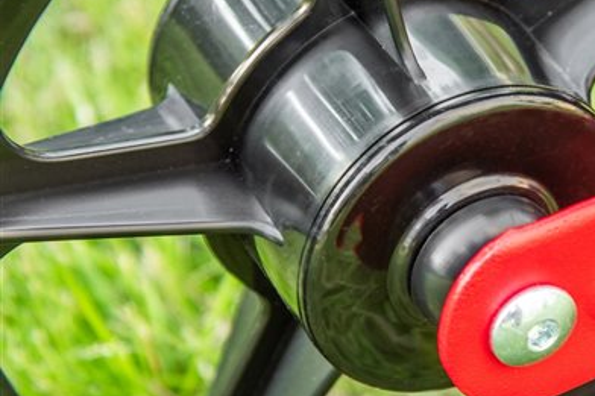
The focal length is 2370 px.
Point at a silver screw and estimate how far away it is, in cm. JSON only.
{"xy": [533, 325], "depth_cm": 36.1}
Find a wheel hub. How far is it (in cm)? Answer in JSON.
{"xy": [378, 144], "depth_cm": 35.6}
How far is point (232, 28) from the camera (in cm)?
37.2
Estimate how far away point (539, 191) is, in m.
0.372
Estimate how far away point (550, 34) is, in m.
0.381
